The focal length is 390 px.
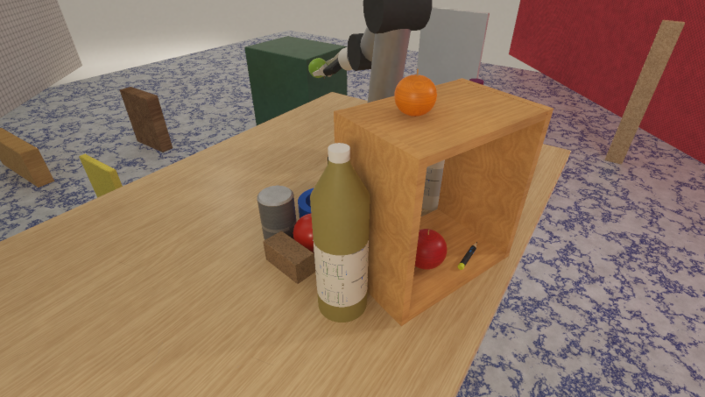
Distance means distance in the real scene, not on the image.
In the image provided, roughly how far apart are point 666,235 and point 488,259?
1.95m

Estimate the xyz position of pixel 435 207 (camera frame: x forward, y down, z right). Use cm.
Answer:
(93.4, 2.1, 20.2)

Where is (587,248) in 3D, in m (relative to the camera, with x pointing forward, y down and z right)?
(1.989, 0.260, 1.225)

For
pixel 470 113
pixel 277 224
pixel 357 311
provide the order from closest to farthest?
pixel 470 113
pixel 357 311
pixel 277 224

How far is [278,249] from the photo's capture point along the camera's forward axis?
748 millimetres

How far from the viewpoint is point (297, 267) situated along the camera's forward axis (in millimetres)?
718

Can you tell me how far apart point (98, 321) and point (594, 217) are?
7.850 feet

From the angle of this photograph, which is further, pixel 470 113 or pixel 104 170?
pixel 104 170

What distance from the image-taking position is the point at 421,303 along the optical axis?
680 millimetres

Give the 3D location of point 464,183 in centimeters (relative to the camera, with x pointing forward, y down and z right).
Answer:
(81.7, -3.2, 23.8)

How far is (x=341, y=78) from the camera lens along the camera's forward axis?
259.3 cm

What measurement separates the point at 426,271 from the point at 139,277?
0.55 metres

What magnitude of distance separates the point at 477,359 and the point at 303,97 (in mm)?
1735

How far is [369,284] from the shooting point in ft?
2.32

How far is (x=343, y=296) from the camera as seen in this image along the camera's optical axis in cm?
63.0

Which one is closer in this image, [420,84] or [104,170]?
[420,84]

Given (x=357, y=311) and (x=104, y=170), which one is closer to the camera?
(x=357, y=311)

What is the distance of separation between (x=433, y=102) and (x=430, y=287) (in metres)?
0.34

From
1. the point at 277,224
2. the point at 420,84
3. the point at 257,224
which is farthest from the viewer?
the point at 257,224

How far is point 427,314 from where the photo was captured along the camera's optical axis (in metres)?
0.68

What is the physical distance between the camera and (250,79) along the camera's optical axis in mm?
2598

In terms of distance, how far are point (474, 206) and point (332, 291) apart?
37.1 centimetres

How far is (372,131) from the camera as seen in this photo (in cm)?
54.5
